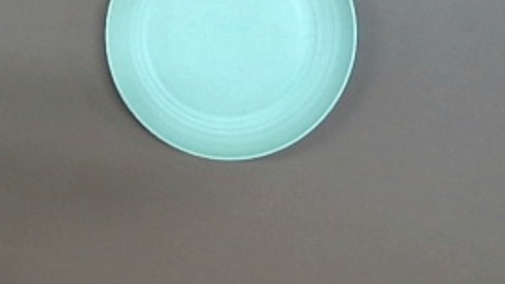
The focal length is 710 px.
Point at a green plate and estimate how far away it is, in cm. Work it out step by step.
Position in the image: (229, 22)
Edges: (107, 33), (355, 33)
Size in pixels = 355 − 107 = 248 px
Actual size ≈ 22.2 cm
Depth = focal length × actual size ÷ size in pixels = 710 × 22.2 ÷ 248 = 63.6 cm
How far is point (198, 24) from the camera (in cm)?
64.6
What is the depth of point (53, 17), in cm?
65.9
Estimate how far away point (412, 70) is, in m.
0.651
